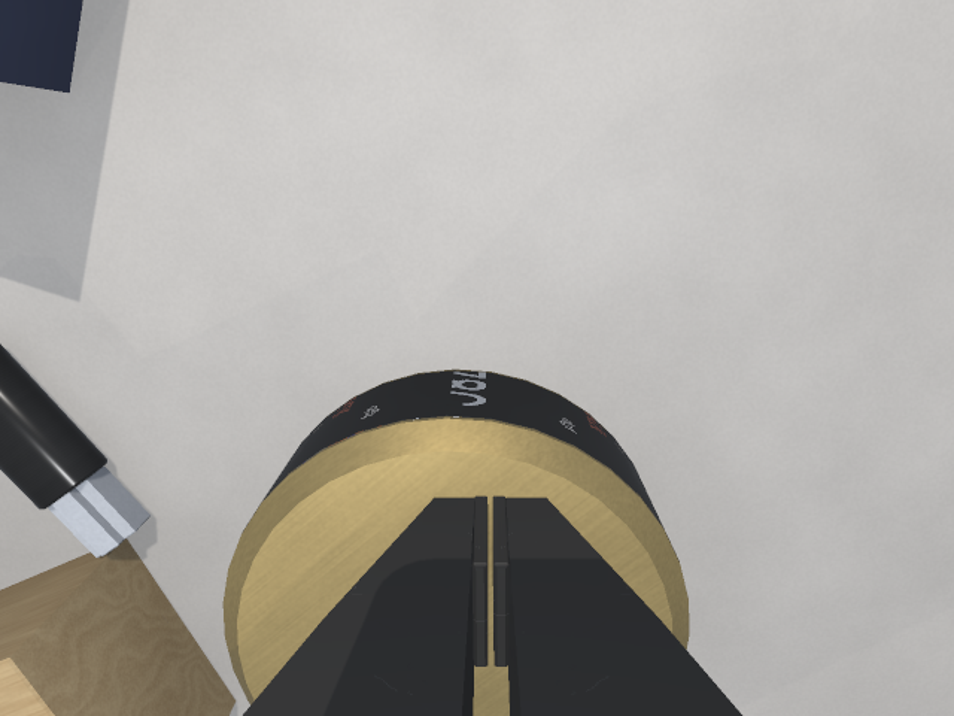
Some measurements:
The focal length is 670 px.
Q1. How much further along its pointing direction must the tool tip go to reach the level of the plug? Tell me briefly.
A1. Estimated 2.8cm.

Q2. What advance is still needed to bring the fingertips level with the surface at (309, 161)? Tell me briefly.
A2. About 4.0cm, forward only.

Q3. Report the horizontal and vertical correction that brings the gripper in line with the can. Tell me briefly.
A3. The offset is 1.5cm left and 1.0cm up.

